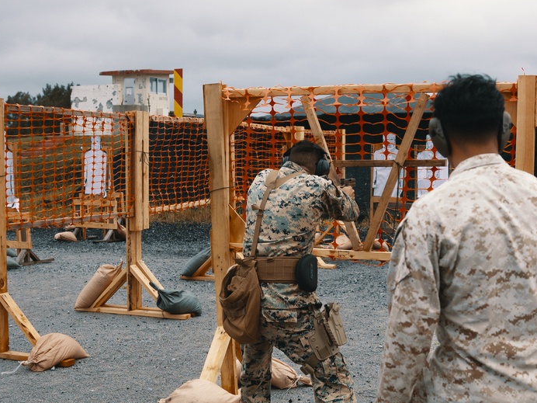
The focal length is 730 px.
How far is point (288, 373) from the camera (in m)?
5.840
